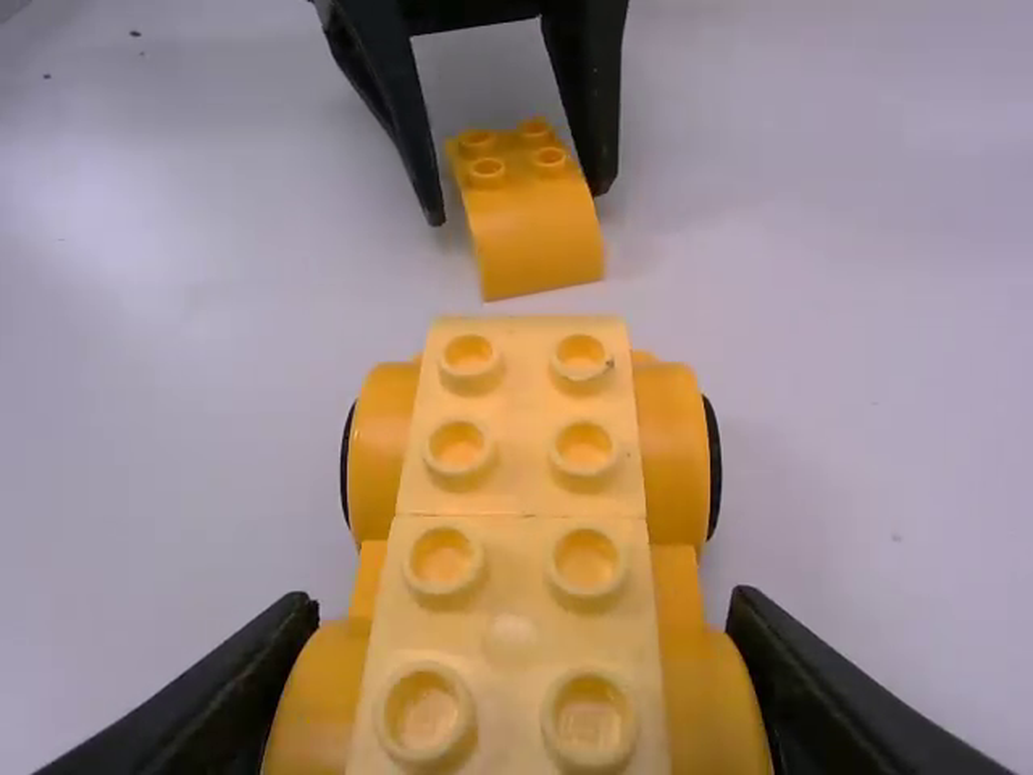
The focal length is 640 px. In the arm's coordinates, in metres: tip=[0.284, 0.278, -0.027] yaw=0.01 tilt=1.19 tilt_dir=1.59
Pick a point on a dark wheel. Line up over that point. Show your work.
Dark wheel: at (707, 410)
Going straight down, the gripper lands at: (523, 627)
Error right in the picture ≈ 0.030 m
Error up in the picture ≈ 0.030 m
Picture right, in the arm's axes = (cos(yaw), sin(yaw)) = (cos(0.01), sin(0.01)) = (1.000, 0.010)
Picture up, in the arm's axes = (-sin(yaw), cos(yaw)) = (-0.010, 1.000)
Move = error right × picture right + error up × picture up = 0.030 × (1.000, 0.010) + 0.030 × (-0.010, 1.000) = (0.030, 0.030) m
Goal = tip + move = (0.284, 0.278) + (0.030, 0.030) = (0.314, 0.308) m
Distance to move = √(0.030² + 0.030²) = 0.042 m
Lined up already (within 0.02 m)? 0.042 ≥ 0.02, so no
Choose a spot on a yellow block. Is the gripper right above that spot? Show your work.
Yellow block: at (533, 222)
Going straight down, the gripper lands at: (523, 627)
Error right in the picture ≈ 0.003 m
Error up in the picture ≈ 0.099 m
Picture right, in the arm's axes = (cos(yaw), sin(yaw)) = (cos(0.01), sin(0.01)) = (1.000, 0.010)
Picture up, in the arm's axes = (-sin(yaw), cos(yaw)) = (-0.010, 1.000)
Move = error right × picture right + error up × picture up = 0.003 × (1.000, 0.010) + 0.099 × (-0.010, 1.000) = (0.002, 0.099) m
Goal = tip + move = (0.284, 0.278) + (0.002, 0.099) = (0.286, 0.377) m
Distance to move = √(0.002² + 0.099²) = 0.099 m
Lined up (within 0.02 m)? 0.099 ≥ 0.02, so no
